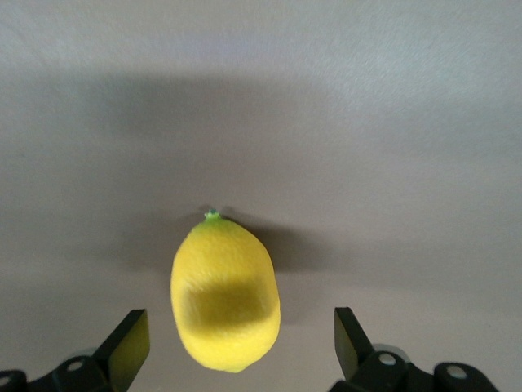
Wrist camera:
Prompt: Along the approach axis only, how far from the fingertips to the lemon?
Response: 0.6 centimeters

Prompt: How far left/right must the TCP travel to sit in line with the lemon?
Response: Left by 1.0 centimeters

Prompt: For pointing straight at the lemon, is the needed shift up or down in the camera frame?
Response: Up

